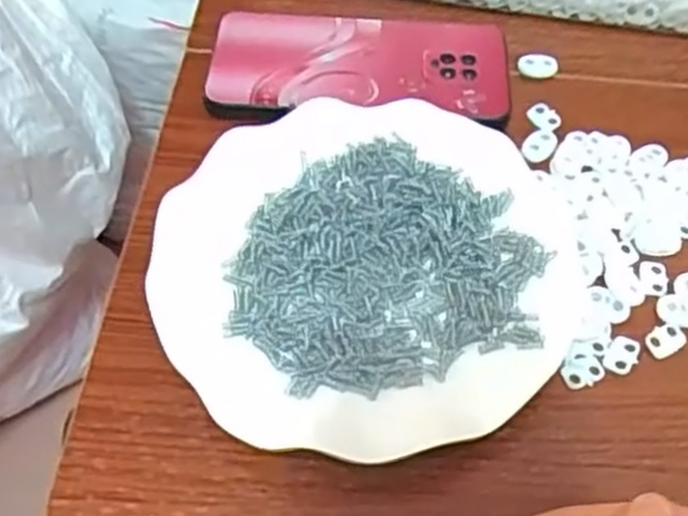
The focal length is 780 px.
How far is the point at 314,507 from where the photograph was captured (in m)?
0.309

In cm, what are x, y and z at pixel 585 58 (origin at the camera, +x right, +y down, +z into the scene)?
(14.5, -12.0, 45.9)

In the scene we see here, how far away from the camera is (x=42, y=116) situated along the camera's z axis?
2.148 ft

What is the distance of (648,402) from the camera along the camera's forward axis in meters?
0.329

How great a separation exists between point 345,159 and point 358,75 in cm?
6.8

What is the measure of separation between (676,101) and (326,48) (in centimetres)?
20.2

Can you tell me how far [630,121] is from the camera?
0.423m

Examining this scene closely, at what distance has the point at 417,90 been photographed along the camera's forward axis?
424 millimetres

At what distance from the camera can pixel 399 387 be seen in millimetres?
324

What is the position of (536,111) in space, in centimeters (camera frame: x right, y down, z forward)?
(10.6, -8.1, 42.6)

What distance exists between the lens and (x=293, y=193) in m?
0.379

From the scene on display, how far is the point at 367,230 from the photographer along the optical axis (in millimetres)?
367

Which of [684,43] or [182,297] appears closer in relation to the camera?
[182,297]

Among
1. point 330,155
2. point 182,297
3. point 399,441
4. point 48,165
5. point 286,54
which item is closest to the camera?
point 399,441

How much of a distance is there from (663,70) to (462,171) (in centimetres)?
16.4

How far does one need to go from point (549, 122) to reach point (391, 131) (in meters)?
0.093

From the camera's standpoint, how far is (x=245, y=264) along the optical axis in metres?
0.357

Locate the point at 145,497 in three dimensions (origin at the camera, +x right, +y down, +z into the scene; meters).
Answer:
(-0.077, 0.093, 0.310)

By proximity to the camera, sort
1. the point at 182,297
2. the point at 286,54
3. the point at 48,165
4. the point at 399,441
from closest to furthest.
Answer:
1. the point at 399,441
2. the point at 182,297
3. the point at 286,54
4. the point at 48,165

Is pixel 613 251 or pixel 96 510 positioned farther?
pixel 613 251

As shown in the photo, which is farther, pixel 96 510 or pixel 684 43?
pixel 684 43

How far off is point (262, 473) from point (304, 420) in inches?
1.18

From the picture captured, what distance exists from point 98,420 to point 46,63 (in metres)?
0.452
